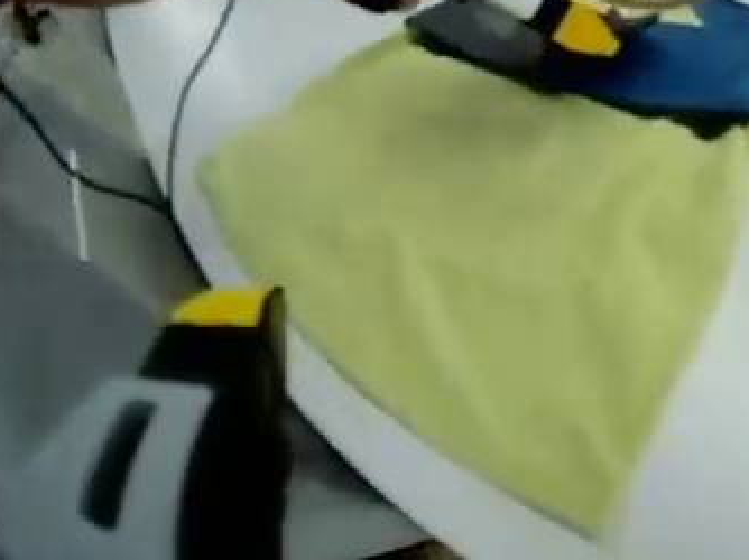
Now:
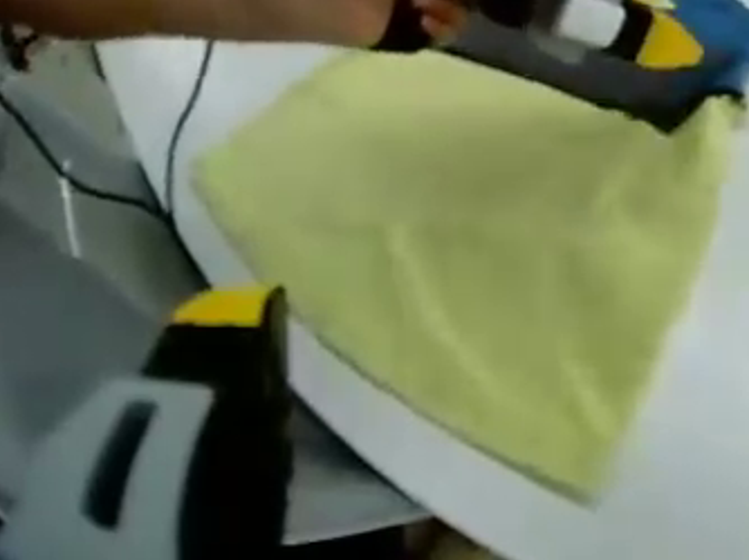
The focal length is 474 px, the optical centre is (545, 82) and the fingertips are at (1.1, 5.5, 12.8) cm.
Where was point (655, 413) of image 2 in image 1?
[664, 452]
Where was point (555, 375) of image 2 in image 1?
[563, 405]
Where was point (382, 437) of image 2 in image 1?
[382, 457]
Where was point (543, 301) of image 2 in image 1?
[554, 328]
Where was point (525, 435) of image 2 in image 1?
[531, 468]
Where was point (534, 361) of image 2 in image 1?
[541, 389]
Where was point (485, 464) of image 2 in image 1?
[489, 494]
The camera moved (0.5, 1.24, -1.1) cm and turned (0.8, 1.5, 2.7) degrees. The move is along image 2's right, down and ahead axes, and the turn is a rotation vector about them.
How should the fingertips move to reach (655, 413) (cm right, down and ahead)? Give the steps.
Match in image 1: (664, 452)
Lens distortion: too large to triangulate
Estimated depth ≈ 15.3 cm
Right of the camera ≈ 4.4 cm
Down from the camera ≈ 13.4 cm
Offset = (right, down, depth) − fingertips = (4.4, 13.4, 15.3) − (1.1, 5.5, 12.8) = (3.3, 7.9, 2.5) cm
Between the fingers? no
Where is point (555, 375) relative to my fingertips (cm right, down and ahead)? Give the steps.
Match in image 1: (563, 405)
Lens distortion: too large to triangulate
Estimated depth ≈ 17.3 cm
Right of the camera ≈ 0.4 cm
Down from the camera ≈ 12.5 cm
Offset = (right, down, depth) − fingertips = (0.4, 12.5, 17.3) − (1.1, 5.5, 12.8) = (-0.7, 7.0, 4.5) cm
Between the fingers? no
